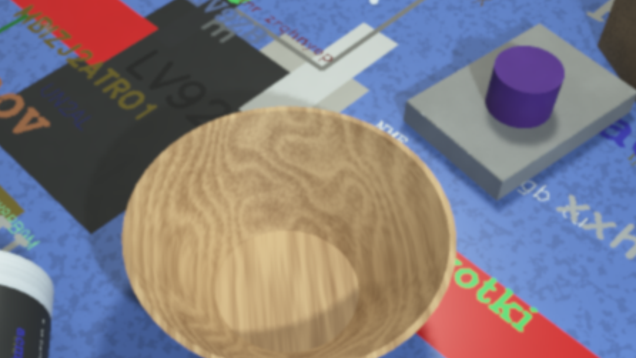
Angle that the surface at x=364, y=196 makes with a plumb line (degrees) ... 35°
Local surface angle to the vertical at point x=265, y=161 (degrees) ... 35°
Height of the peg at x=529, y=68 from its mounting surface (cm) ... 2.4 cm
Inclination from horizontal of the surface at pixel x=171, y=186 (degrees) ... 56°
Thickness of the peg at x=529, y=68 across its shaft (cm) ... 3.3 cm
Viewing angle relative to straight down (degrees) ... 40°
